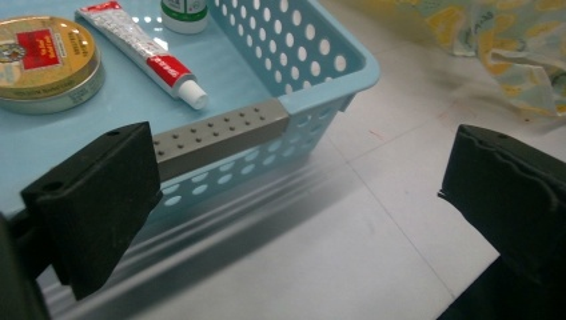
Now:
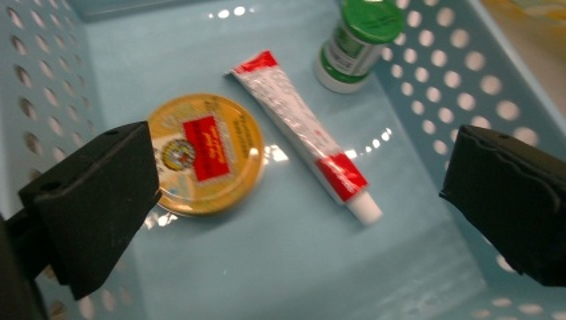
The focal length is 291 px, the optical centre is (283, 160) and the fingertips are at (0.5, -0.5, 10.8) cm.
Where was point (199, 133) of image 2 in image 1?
[32, 40]
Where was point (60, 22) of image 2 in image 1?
out of view
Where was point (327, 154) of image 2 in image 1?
[156, 54]
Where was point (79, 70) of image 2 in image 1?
out of view
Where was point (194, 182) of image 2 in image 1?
[21, 69]
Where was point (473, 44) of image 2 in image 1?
out of view
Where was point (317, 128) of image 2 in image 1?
[149, 42]
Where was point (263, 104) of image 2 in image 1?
[103, 29]
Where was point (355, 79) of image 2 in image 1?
[193, 18]
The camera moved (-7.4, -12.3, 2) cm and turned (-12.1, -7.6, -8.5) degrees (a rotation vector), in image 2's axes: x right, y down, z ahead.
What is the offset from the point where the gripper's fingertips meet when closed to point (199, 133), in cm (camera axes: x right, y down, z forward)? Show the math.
Same point in image 1: (32, 40)
Lens distortion: small
Corrected for the turn = (32, 40) rotated by (12.1, 7.6, 8.5) degrees = (91, -59)
Parallax in y = -59 - 133 = -192 px
Pixels from centre = -59 - 160 = -219 px
Depth = (focal length × move down - pixels from centre × move ahead) / parallax = (291 × (-12.3) - (-219) × 2) / (-192) = (-3579.3 - (-438)) / (-192) = -3141.3 / (-192) = 16.4 cm
Right of the camera = (x - centre x) × depth / focal length = (199 - 283) × 16.4 / 291 = -4.7 cm
Down from the camera = (y - centre y) × depth / focal length = (133 - 160) × 16.4 / 291 = -1.5 cm
From the fingertips = (right, down, depth) - fingertips = (-4.7, -1.5, 16.4) - (0.5, -0.5, 10.8) = (-5.2, -1.0, 5.6) cm
Would the fingertips close on that exact spot? no
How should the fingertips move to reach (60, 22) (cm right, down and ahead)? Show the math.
Same point in image 1: out of view, so can't triangulate
Depth ≈ 17.0 cm
Right of the camera ≈ -13.2 cm
Down from the camera ≈ -8.2 cm
From the fingertips = (right, down, depth) - fingertips = (-13.2, -8.2, 17.0) - (0.5, -0.5, 10.8) = (-13.7, -7.7, 6.2) cm
Would the fingertips close on that exact spot? no
